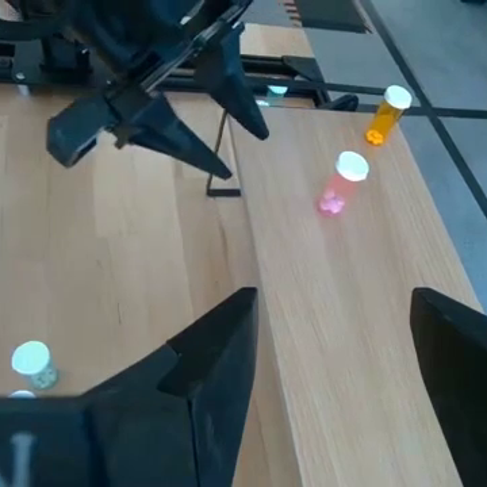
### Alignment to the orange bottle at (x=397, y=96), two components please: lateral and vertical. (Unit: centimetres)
right 9.6 centimetres, up 3.9 centimetres

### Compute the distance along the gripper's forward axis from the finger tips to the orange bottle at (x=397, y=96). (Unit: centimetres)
approx. 35.9 centimetres

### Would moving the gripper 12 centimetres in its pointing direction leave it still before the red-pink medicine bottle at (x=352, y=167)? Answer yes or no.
yes

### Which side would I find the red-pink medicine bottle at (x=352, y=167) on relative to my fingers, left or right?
right

